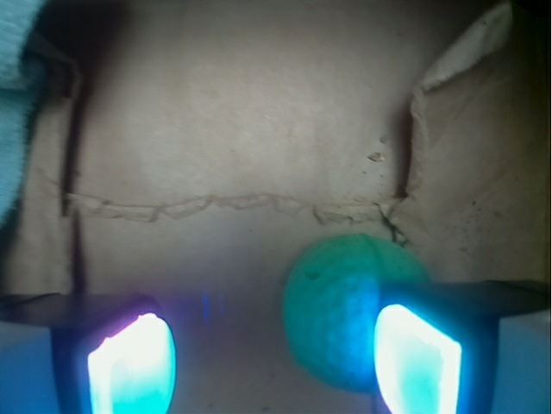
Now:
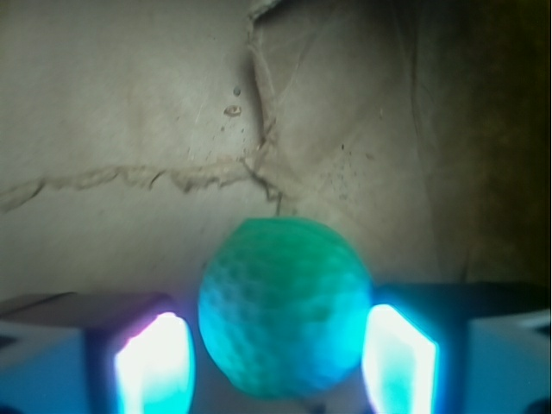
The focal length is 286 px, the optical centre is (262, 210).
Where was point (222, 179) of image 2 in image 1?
[355, 218]
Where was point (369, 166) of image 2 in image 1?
[495, 225]
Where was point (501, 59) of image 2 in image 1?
out of view
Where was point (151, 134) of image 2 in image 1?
[302, 170]
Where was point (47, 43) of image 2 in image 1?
[223, 77]
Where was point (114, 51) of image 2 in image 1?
[281, 91]
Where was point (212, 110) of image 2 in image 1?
[358, 155]
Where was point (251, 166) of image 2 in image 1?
[385, 213]
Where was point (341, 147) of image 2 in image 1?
[473, 203]
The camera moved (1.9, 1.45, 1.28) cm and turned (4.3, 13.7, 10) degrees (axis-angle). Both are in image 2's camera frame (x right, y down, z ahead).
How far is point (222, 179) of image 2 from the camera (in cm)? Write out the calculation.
Same point in image 1: (355, 218)
Lens distortion: small
Corrected for the turn = (355, 218) rotated by (-4.3, -13.7, -10) degrees = (286, 229)
Shift in x = 286 − 222 = 64 px
Pixels from centre = 286 − 262 = 24 px
Depth = (focal length × move right − pixels from centre × move ahead) / shift = (286 × 1.9 − 24 × 1.28) / 64 = (543.4 − 30.72) / 64 = 512.68 / 64 = 8.0 cm
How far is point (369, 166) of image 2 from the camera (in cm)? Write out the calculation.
Same point in image 1: (495, 225)
Lens distortion: too large to triangulate
Estimated depth ≈ 8.9 cm
